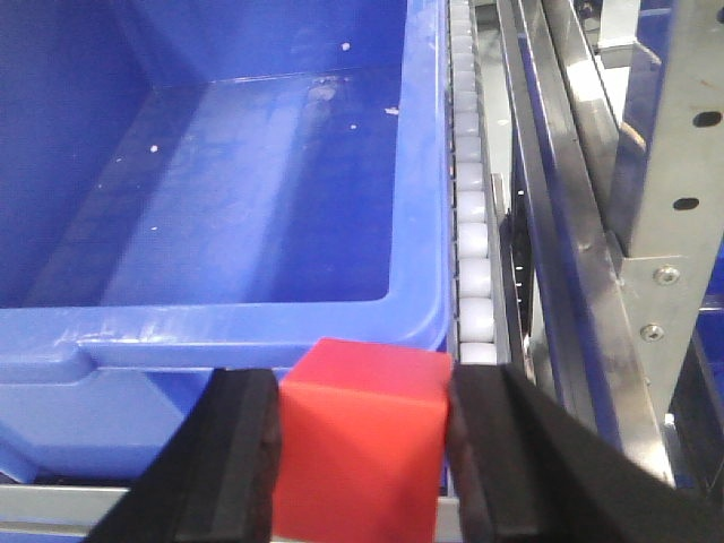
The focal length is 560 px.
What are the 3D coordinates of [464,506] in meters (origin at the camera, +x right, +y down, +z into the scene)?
(0.016, 0.041, 0.092)

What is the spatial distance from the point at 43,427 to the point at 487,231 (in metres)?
0.317

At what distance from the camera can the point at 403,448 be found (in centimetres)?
10.5

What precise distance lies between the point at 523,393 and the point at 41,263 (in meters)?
0.467

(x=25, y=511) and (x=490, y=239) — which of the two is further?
(x=490, y=239)

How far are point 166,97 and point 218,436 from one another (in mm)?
599

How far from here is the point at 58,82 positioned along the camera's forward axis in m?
0.491

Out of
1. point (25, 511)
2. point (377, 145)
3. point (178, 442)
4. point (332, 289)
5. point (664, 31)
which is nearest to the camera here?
point (178, 442)

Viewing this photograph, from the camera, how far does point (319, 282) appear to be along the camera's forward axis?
415 millimetres

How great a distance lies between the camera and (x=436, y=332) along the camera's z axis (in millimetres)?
176

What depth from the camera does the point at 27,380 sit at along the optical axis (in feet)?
0.631

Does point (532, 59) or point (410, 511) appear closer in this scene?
point (410, 511)

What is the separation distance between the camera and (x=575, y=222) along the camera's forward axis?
0.390 m

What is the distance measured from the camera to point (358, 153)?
0.509 metres

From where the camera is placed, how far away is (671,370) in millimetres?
391

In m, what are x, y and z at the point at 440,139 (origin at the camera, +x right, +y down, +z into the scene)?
(0.032, -0.047, 0.230)

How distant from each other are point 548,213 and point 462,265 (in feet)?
0.343

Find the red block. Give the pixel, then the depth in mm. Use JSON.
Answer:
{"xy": [362, 447], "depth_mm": 106}
